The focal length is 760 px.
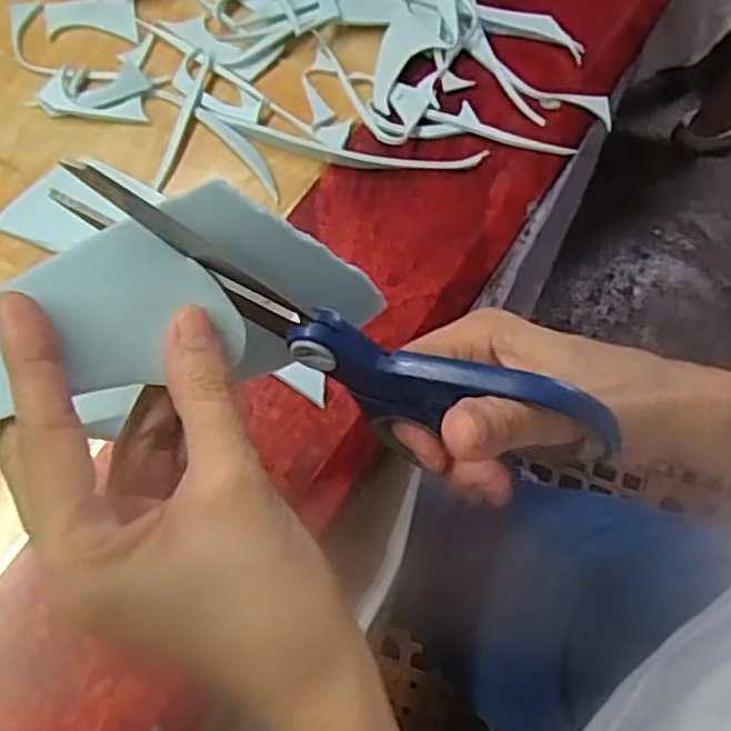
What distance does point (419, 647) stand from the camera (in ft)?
1.523

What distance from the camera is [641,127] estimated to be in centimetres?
141.2

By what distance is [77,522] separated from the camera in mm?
192

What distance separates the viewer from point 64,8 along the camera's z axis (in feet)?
1.456

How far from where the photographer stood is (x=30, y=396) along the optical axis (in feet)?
0.654

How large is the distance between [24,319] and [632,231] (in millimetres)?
1257

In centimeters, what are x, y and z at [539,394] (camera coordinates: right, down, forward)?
(5.4, 0.9, 23.4)

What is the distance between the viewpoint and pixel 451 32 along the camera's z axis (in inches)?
16.87

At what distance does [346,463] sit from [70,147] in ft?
0.754

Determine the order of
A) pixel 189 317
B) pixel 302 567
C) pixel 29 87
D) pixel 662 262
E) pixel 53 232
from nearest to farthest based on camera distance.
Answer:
1. pixel 302 567
2. pixel 189 317
3. pixel 53 232
4. pixel 29 87
5. pixel 662 262

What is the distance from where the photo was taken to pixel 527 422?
0.232 m

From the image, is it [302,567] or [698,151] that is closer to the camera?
[302,567]

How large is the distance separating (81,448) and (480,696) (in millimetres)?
350

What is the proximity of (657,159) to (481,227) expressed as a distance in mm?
1148

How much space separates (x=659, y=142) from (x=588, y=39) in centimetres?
108.1

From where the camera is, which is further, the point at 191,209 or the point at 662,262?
the point at 662,262

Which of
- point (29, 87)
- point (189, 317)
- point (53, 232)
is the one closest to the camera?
point (189, 317)

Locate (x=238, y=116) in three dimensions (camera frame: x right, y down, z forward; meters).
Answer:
(-0.069, -0.135, 0.410)

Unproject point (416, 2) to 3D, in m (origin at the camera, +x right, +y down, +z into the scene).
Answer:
(0.029, -0.207, 0.432)

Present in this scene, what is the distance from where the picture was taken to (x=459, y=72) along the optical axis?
42.3 centimetres

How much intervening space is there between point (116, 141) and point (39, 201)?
0.057 metres

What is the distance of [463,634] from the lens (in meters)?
0.460
